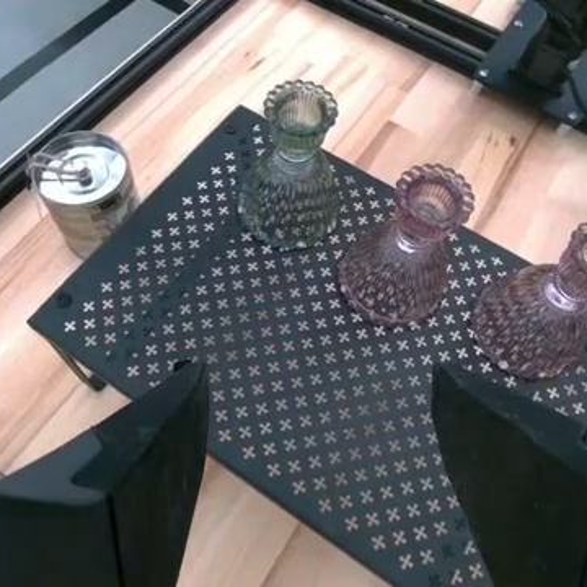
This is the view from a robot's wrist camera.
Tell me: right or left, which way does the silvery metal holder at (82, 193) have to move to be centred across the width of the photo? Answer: right
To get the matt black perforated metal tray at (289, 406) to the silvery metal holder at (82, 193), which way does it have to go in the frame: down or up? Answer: up
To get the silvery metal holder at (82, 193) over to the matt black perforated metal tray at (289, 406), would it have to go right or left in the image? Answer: right
